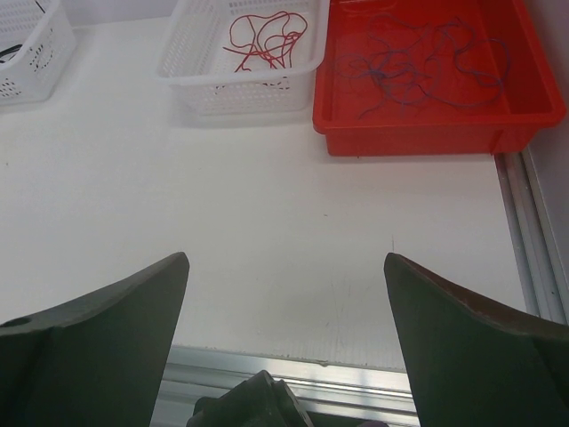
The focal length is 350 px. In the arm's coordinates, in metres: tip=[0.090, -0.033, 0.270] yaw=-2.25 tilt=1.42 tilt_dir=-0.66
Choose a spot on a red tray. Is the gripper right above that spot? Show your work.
Red tray: pixel (500, 126)
Spot straight below the gripper: (322, 358)
Offset right in the image ≈ 0.230 m
Offset up in the image ≈ 0.242 m
Image right, in the arm's axes = (cos(yaw), sin(yaw)) = (cos(-2.25), sin(-2.25)) = (-0.628, -0.778)
Image up, in the arm's axes = (-sin(yaw), cos(yaw)) = (0.778, -0.628)
Move = offset right × image right + offset up × image up = 0.230 × (-0.628, -0.778) + 0.242 × (0.778, -0.628) = (0.044, -0.331) m
Goal = tip + move = (0.090, -0.033) + (0.044, -0.331) = (0.134, -0.364) m
Distance to move = √(0.044² + (-0.331)²) = 0.334 m
Lined up (within 0.02 m)? 0.334 ≥ 0.02, so no
